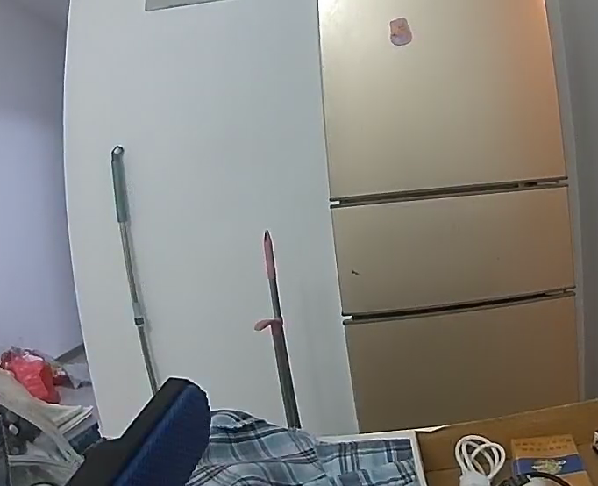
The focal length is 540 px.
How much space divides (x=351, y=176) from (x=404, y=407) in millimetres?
514

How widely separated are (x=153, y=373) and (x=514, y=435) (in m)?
1.522

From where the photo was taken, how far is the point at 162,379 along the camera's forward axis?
173.3cm

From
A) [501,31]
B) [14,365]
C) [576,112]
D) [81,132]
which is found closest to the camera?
[501,31]

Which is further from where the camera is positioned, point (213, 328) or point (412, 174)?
point (213, 328)

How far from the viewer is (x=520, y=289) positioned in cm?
108.6

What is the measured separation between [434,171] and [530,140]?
225mm

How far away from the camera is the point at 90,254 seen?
1.730 m

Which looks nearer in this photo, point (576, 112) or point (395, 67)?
point (395, 67)

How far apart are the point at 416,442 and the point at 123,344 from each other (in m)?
1.538

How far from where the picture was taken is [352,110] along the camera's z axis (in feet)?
3.611

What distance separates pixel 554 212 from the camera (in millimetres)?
1066

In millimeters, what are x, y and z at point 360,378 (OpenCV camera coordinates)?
(127, 294, 1141)

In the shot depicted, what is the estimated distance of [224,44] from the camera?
5.351 ft

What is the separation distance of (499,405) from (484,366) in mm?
105

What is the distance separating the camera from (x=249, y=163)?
64.94 inches

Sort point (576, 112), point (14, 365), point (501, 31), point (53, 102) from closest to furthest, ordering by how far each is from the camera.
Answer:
point (501, 31) < point (576, 112) < point (14, 365) < point (53, 102)

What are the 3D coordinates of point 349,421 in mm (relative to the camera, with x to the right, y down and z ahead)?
(144, 574, 1673)

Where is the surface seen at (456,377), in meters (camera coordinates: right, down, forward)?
(0.333, 0.297, 1.114)

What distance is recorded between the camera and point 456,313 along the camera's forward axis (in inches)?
43.38

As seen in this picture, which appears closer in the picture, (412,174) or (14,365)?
(412,174)

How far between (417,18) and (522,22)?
23.7 centimetres

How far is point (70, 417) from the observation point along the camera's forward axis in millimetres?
504
